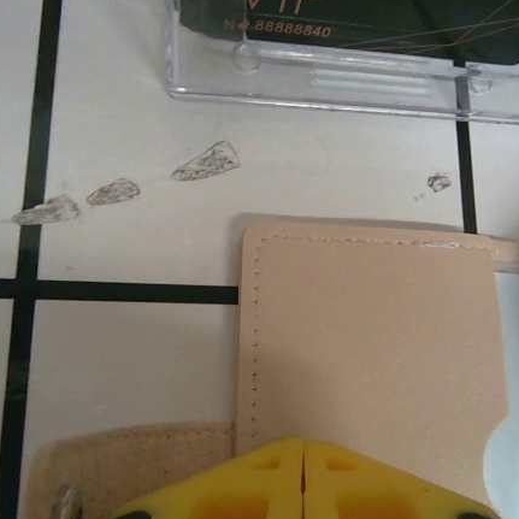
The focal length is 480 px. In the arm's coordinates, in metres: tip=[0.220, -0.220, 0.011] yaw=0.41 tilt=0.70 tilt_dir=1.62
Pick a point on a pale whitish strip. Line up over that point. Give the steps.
Pale whitish strip: at (517, 382)
Going straight down, the gripper lands at: (296, 457)
Error right in the image ≈ 0.055 m
Error up in the image ≈ 0.015 m
Image right, in the arm's axes = (cos(yaw), sin(yaw)) = (cos(0.41), sin(0.41)) = (0.917, 0.399)
Image up, in the arm's axes = (-sin(yaw), cos(yaw)) = (-0.399, 0.917)
Move = error right × image right + error up × image up = 0.055 × (0.917, 0.399) + 0.015 × (-0.399, 0.917) = (0.044, 0.036) m
Target = tip + move = (0.220, -0.220) + (0.044, 0.036) = (0.264, -0.184) m
Length of the move = √(0.044² + 0.036²) = 0.057 m
Already lined up (within 0.02 m)? 0.057 ≥ 0.02, so no
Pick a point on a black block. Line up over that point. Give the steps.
Black block: at (396, 21)
Going straight down, the gripper lands at: (296, 457)
Error right in the image ≈ 0.020 m
Error up in the image ≈ 0.098 m
Image right, in the arm's axes = (cos(yaw), sin(yaw)) = (cos(0.41), sin(0.41)) = (0.917, 0.399)
Image up, in the arm's axes = (-sin(yaw), cos(yaw)) = (-0.399, 0.917)
Move = error right × image right + error up × image up = 0.020 × (0.917, 0.399) + 0.098 × (-0.399, 0.917) = (-0.021, 0.098) m
Target = tip + move = (0.220, -0.220) + (-0.021, 0.098) = (0.199, -0.122) m
Length of the move = √((-0.021)² + 0.098²) = 0.100 m
Already lined up (within 0.02 m)? 0.100 ≥ 0.02, so no
